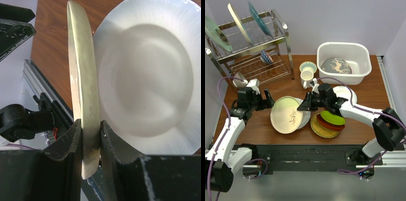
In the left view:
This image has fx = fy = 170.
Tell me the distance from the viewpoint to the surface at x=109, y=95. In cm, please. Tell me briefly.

Depth: 26.2 cm.

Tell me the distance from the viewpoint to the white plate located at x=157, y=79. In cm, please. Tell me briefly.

Depth: 22.0 cm.

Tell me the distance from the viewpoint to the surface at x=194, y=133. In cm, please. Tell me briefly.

Depth: 16.1 cm.

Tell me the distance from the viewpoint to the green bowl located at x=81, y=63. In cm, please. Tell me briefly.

Depth: 11.4 cm.

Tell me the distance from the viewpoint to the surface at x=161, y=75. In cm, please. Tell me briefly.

Depth: 21.6 cm.

